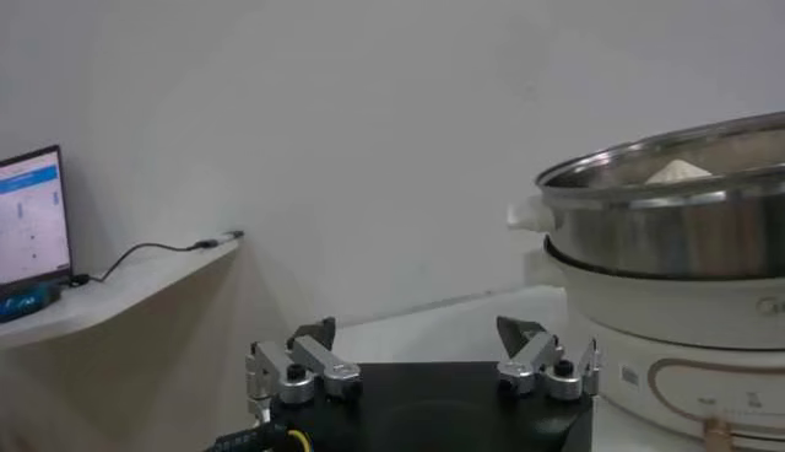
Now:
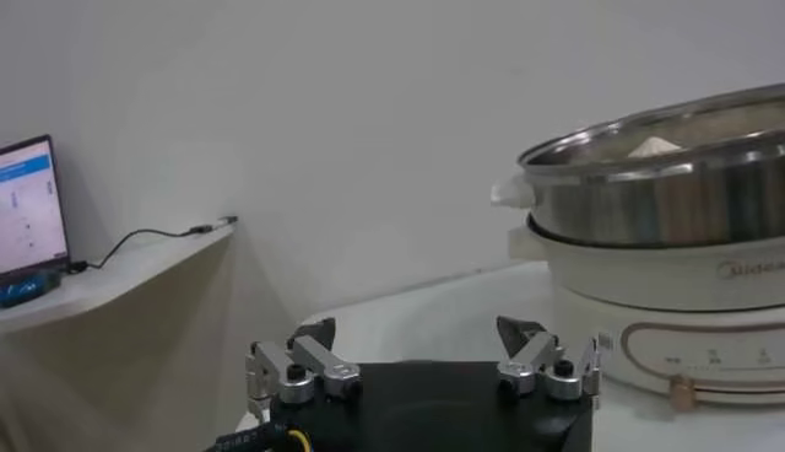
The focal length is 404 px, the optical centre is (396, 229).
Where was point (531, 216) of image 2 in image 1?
[549, 240]
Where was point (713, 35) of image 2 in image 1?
[733, 57]
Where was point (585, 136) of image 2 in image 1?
[605, 157]
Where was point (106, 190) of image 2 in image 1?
[112, 202]
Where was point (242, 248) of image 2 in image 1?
[247, 264]
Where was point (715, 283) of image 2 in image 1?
[755, 319]
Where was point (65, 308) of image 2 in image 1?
[64, 325]
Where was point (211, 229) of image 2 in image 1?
[217, 243]
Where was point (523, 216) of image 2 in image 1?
[540, 240]
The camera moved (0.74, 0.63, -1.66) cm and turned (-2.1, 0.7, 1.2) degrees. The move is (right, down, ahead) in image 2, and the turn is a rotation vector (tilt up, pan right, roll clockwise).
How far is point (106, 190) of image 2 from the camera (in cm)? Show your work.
Match in image 1: (112, 202)
Lens distortion: small
Without the rotation = (112, 202) rotated by (2.1, -0.7, -1.2) degrees = (103, 193)
Disparity in x = 103 - 106 = -3 px, too small to triangulate
Estimated depth ≈ 76.5 cm
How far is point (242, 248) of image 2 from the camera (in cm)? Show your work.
Match in image 1: (247, 264)
Lens distortion: small
Without the rotation = (247, 264) rotated by (2.1, -0.7, -1.2) degrees = (242, 252)
Disparity in y = 252 - 248 = 4 px, too small to triangulate
Estimated depth ≈ 77.2 cm
